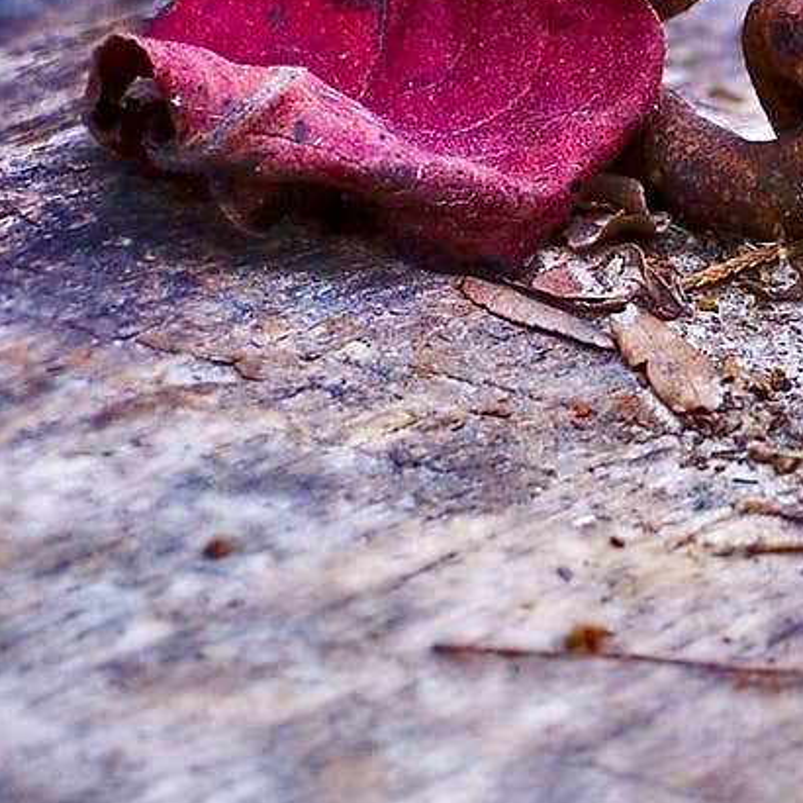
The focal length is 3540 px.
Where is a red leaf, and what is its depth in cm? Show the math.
Position in the image: (398, 51)
Edge pixels: (87, 85), (664, 36)
Size in pixels = √((664 - 87)² + (85 - 36)²) = 579 px
Real size ≈ 6.1 cm
Distance from the camera = focal length · real size / size in pixels = 3540 · 6.1 / 579 = 37.3 cm
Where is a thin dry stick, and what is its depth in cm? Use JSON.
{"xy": [733, 664], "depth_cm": 31.9}
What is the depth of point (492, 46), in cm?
37.6
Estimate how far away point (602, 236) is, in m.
0.37
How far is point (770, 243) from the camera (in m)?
0.37
